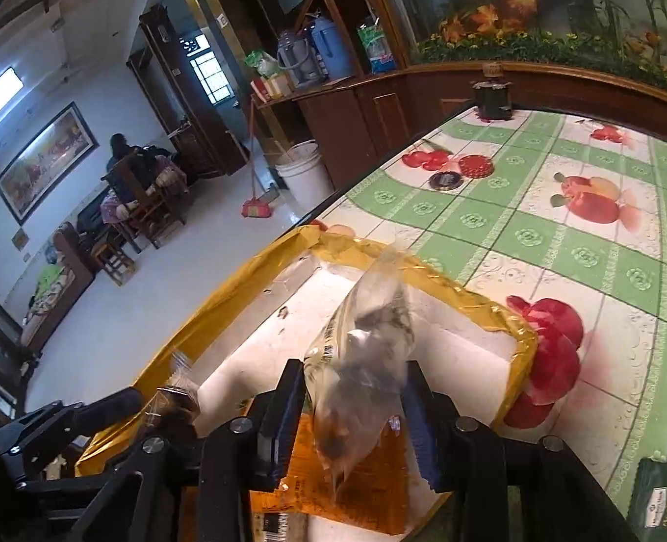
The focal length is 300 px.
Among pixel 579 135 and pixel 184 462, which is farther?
pixel 579 135

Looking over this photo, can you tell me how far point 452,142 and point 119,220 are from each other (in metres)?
3.193

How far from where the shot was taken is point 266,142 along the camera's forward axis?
2091 mm

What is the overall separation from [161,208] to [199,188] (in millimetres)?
908

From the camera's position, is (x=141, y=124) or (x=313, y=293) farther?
(x=141, y=124)

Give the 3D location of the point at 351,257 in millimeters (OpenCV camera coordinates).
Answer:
(12, -9, 208)

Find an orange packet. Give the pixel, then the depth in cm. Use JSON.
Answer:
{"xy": [356, 487], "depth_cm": 11.3}

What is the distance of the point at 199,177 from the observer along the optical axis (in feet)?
12.552

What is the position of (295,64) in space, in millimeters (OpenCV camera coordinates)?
(-208, -1054, 1275)

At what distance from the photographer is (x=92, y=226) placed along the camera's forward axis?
3214 mm

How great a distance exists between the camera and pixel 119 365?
163.8cm

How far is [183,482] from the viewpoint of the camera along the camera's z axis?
6.1 centimetres

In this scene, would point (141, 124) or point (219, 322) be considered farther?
point (141, 124)

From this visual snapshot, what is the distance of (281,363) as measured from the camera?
0.201 m

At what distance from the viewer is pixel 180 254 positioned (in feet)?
7.774

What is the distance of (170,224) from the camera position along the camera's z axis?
298.6cm

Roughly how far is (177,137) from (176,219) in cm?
149.7

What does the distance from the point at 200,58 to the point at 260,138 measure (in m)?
3.273

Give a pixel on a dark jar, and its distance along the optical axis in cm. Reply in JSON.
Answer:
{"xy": [491, 97], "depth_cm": 35.4}
